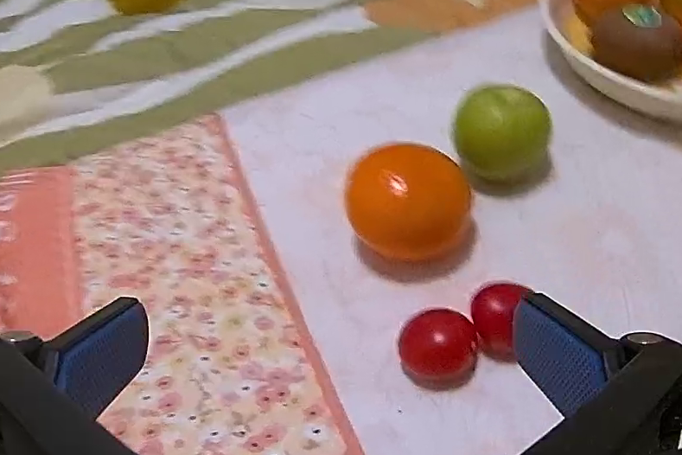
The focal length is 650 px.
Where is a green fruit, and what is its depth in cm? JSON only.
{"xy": [502, 125], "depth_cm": 31.9}
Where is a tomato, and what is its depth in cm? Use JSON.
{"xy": [439, 336], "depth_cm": 25.7}
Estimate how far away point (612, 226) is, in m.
0.311
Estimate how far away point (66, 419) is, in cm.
7.5
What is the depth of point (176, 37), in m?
0.845
